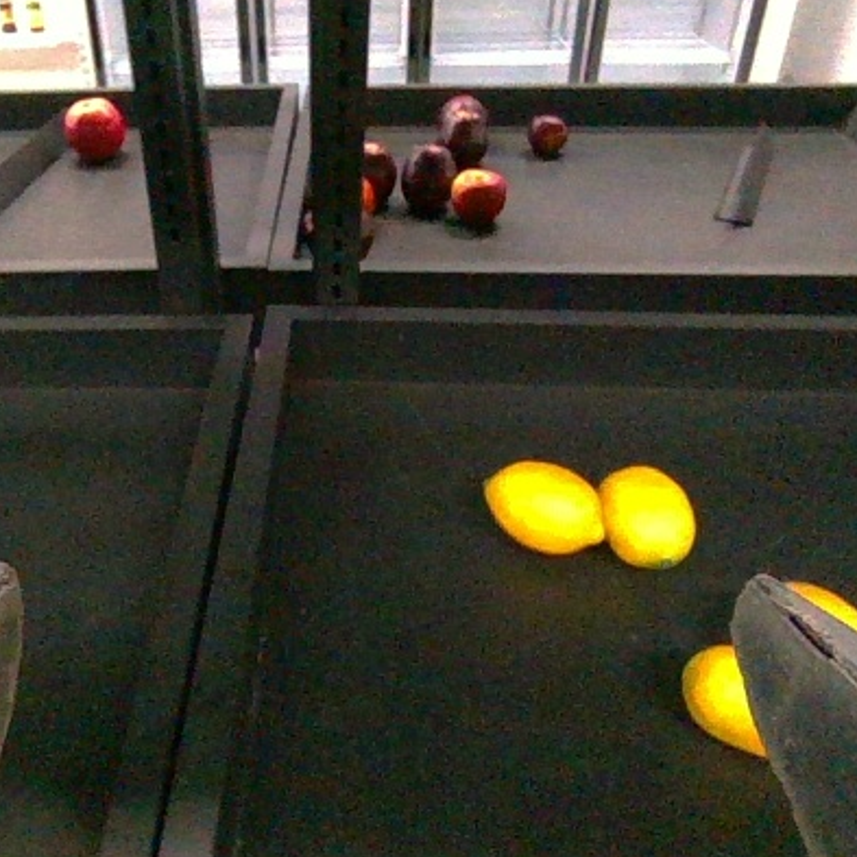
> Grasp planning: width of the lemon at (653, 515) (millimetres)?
About 63 millimetres.
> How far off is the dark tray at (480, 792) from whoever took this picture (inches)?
About 20.1 inches.
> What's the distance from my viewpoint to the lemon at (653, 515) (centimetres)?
About 64.2 centimetres.
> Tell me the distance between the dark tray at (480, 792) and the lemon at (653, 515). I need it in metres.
About 0.250 metres.
